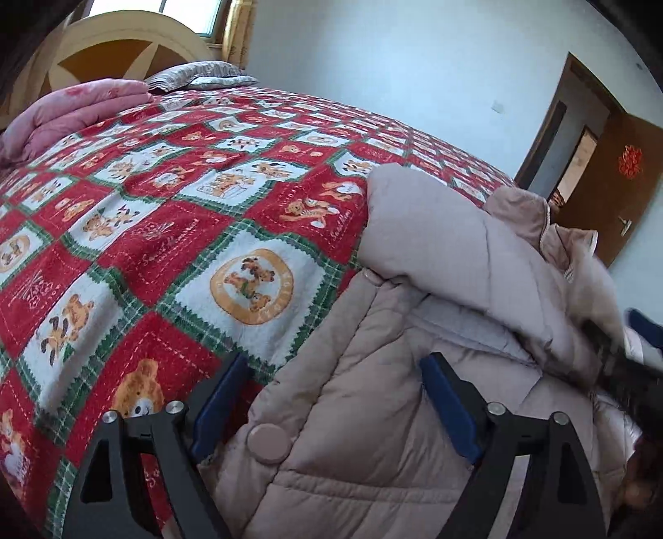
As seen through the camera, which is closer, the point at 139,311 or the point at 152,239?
the point at 139,311

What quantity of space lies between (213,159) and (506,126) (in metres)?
2.248

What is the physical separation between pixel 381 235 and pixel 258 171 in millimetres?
182

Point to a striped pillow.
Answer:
(199, 74)

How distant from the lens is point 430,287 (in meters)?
0.122

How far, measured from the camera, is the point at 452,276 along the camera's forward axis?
0.123 m

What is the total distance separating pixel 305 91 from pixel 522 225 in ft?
7.039

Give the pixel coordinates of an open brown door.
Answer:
(613, 182)

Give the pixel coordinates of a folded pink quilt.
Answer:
(83, 103)

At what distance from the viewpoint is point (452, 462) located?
7.3 cm

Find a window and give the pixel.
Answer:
(182, 16)

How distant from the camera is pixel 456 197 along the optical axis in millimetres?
194

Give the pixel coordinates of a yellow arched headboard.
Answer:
(124,45)

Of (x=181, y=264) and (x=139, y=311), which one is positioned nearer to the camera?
(x=139, y=311)

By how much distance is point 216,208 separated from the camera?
7.22 inches

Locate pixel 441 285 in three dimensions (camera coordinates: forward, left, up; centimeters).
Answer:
(12.0, -5.4, 0.0)

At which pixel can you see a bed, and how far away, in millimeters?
[174, 216], 165 millimeters

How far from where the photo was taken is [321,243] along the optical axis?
181 mm

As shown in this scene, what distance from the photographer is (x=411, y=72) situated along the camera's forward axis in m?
1.389

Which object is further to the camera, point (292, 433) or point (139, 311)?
point (139, 311)

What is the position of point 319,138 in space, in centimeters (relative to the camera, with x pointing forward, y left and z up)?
(38.9, 2.5, 25.4)

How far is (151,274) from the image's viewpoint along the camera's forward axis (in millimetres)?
121

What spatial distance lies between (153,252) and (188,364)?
83 millimetres
